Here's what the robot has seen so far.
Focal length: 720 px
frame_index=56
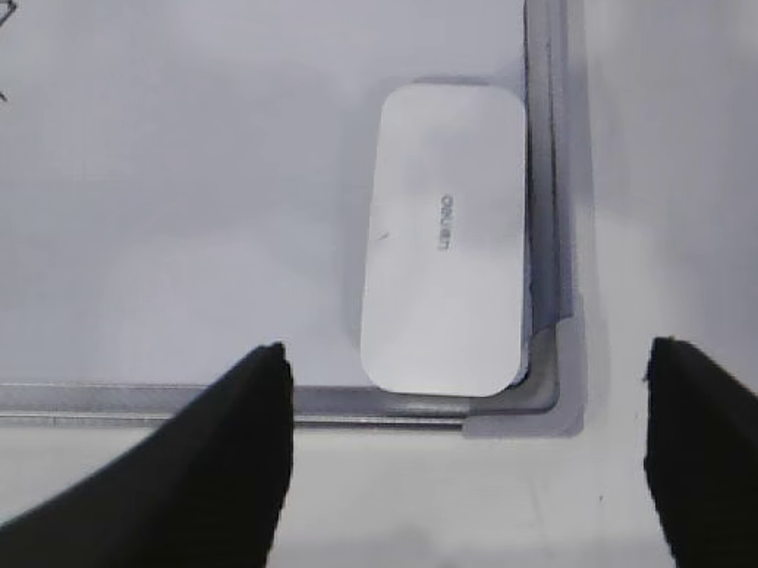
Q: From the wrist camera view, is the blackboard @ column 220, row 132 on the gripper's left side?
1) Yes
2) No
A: 1)
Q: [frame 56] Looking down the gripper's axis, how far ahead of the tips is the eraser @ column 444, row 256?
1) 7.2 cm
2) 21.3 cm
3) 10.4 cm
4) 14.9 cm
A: 4)
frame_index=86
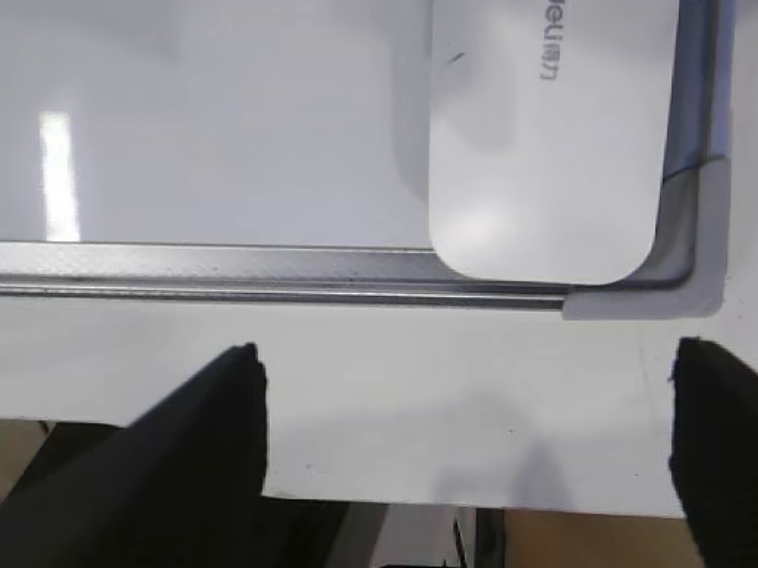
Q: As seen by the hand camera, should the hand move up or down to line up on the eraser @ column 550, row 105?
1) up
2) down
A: 1)
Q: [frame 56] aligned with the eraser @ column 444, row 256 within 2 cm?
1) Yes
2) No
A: 2)
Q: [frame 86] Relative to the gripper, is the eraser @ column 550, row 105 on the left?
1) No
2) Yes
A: 1)
